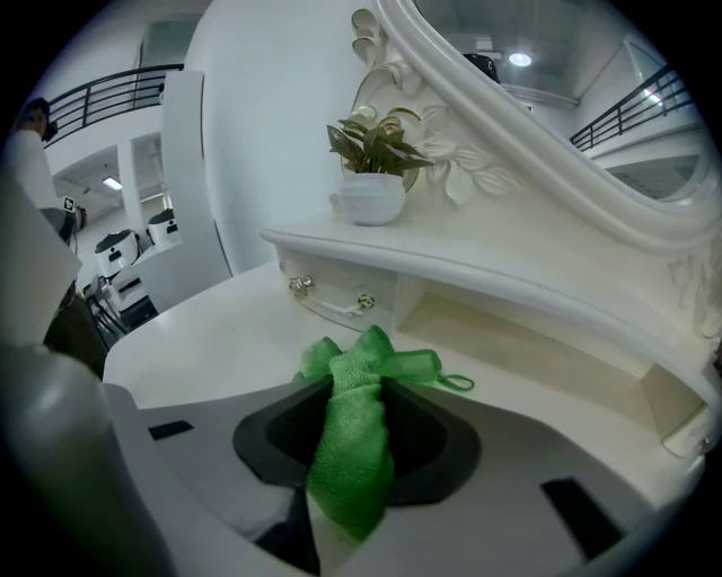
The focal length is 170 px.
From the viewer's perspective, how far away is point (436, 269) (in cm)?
8.8

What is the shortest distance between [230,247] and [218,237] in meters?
0.23

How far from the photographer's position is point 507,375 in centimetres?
11.4

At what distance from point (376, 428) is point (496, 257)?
0.14 metres

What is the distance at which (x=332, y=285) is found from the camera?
150 millimetres

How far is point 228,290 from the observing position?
0.24 m

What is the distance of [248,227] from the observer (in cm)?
57.4

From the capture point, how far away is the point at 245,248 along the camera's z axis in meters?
0.69

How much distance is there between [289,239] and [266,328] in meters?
0.10

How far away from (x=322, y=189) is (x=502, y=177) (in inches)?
11.63

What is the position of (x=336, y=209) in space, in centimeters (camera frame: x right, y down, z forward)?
(-4.0, -13.4, 25.5)

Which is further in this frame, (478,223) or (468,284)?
(478,223)

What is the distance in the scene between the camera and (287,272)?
0.19m

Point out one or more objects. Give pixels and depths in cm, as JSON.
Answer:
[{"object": "tabletop", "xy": [204, 338], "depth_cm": 15.1}, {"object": "back shelf", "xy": [451, 265], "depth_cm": 8.4}, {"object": "cloth", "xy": [359, 434], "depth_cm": 7.9}]

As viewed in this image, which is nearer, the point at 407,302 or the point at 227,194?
the point at 407,302

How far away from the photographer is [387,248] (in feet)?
0.34

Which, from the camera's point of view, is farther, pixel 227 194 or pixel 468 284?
pixel 227 194

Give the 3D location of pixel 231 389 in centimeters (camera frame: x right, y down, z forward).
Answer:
(-10.6, 7.9, 10.8)
